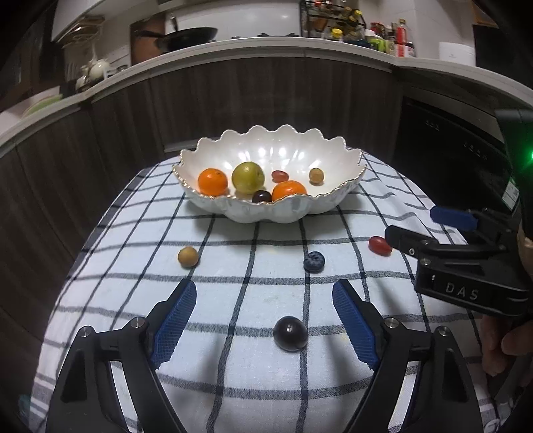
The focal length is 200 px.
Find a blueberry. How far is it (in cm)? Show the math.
Pixel: (314, 261)
Opposite edges: (303, 262), (325, 262)
Apparent span = 325 - 303 = 22 px
Real span ~ 2.2 cm
Depth = focal length * real span / apparent span = 200 * 2.2 / 22 = 20.0 cm
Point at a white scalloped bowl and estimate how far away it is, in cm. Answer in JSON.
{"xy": [337, 200], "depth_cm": 22.5}
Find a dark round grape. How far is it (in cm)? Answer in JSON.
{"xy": [290, 333], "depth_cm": 13.3}
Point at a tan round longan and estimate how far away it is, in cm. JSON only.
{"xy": [188, 257], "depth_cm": 20.5}
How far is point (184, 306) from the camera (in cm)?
8.7
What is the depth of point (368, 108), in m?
0.637
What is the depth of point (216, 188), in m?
0.286
